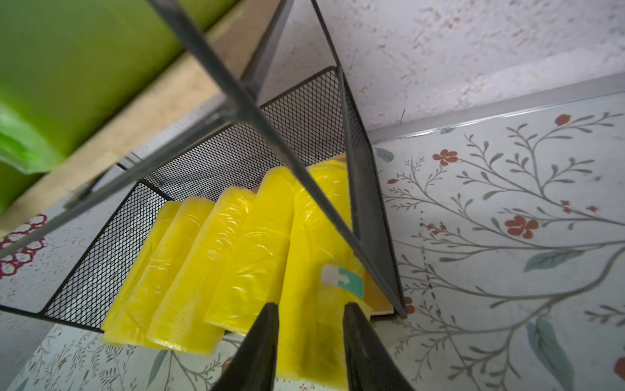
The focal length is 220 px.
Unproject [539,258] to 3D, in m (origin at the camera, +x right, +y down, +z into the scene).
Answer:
(0.136, 0.037, 0.129)

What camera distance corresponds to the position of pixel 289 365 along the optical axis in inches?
3.91

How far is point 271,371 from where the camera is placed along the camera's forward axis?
0.084m

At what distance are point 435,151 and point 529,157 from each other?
0.064m

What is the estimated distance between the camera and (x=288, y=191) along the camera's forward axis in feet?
0.642

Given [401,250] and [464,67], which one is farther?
[464,67]

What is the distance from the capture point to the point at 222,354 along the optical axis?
0.194 metres

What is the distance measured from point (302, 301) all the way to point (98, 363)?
1.095ft

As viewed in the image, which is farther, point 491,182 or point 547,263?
point 491,182

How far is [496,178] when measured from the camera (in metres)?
0.166

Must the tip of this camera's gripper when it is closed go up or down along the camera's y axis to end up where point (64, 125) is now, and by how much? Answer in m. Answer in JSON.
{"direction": "up", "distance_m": 0.067}

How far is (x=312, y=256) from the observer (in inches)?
5.12

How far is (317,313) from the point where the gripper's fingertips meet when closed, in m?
0.017

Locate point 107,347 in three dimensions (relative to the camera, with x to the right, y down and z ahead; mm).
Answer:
(-259, 187, 279)

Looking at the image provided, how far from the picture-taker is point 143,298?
0.190 m

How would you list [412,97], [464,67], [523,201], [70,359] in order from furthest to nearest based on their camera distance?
1. [70,359]
2. [412,97]
3. [464,67]
4. [523,201]

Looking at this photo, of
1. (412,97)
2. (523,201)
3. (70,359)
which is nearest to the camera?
(523,201)

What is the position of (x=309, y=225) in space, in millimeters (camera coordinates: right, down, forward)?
(0, 21, 147)

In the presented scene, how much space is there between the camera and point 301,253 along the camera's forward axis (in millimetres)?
136

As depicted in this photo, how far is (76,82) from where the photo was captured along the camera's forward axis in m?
0.059

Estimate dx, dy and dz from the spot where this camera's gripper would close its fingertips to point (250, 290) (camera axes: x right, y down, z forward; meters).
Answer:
(-0.042, 0.013, 0.056)

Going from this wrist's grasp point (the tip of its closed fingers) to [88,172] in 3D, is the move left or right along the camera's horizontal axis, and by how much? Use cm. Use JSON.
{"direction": "left", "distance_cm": 6.6}

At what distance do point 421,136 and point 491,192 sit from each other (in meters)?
0.086

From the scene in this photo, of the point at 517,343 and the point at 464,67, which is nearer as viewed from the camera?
the point at 517,343

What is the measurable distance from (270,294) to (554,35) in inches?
12.08

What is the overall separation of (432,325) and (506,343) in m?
0.035

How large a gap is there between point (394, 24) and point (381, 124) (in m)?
0.105
